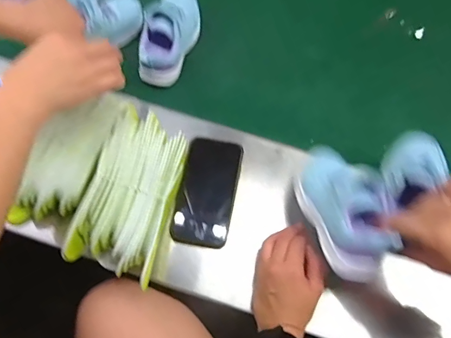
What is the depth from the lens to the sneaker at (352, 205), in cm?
48.7
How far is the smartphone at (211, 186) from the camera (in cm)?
56.8
